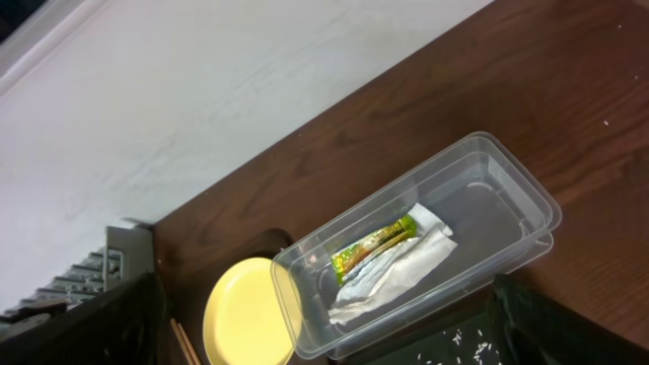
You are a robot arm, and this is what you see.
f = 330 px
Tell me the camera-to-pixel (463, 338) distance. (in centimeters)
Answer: From where the picture was taken, pixel (463, 338) is about 38 cm away.
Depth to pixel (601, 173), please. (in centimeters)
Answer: From where the picture was taken, pixel (601, 173) is about 39 cm away.
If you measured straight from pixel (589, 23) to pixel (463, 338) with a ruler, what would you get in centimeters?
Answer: The direct distance between pixel (589, 23) and pixel (463, 338) works out to 47 cm.
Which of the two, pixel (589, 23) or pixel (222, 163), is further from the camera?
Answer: Of pixel (589, 23) and pixel (222, 163), the one with the larger depth is pixel (222, 163).
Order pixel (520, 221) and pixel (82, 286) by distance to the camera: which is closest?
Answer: From the camera's viewpoint, the closer of pixel (520, 221) and pixel (82, 286) is pixel (520, 221).
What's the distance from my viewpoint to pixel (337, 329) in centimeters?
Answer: Pixel (337, 329) is at a depth of 44 cm.
